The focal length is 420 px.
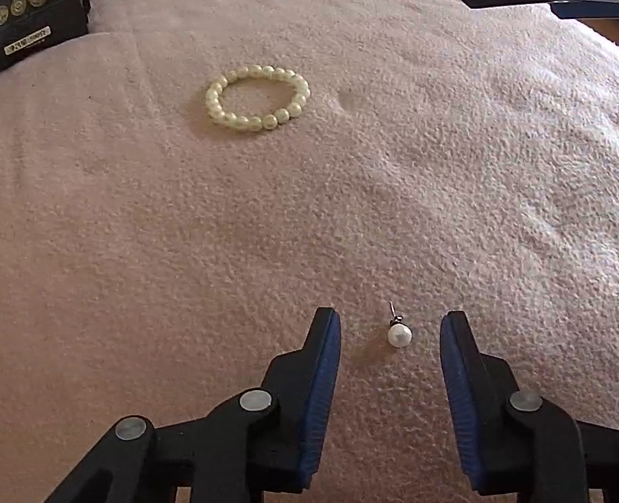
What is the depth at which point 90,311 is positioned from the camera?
152mm

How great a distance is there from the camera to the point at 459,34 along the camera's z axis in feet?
0.905

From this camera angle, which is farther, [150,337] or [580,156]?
[580,156]

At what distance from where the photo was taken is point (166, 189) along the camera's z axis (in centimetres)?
18.7

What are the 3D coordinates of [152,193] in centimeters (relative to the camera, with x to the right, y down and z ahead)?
(-7.5, -2.6, 18.6)

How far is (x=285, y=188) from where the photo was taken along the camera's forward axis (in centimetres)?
18.6

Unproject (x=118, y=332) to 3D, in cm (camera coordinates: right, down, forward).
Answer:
(-7.5, 3.2, 14.8)

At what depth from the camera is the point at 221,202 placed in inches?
7.19

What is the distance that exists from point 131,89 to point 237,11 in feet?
0.403

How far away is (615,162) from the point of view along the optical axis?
19.9cm

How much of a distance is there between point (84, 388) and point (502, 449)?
5.51 inches

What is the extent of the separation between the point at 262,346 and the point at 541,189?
0.509ft

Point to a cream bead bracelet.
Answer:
(258, 99)

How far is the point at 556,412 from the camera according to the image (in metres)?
0.067

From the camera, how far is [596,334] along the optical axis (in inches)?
5.60

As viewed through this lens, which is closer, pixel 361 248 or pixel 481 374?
pixel 481 374

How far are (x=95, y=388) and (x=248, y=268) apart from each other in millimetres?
78

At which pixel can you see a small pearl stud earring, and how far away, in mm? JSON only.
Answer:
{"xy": [399, 334], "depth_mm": 144}

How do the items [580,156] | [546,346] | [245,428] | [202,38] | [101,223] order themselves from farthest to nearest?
1. [202,38]
2. [580,156]
3. [101,223]
4. [546,346]
5. [245,428]
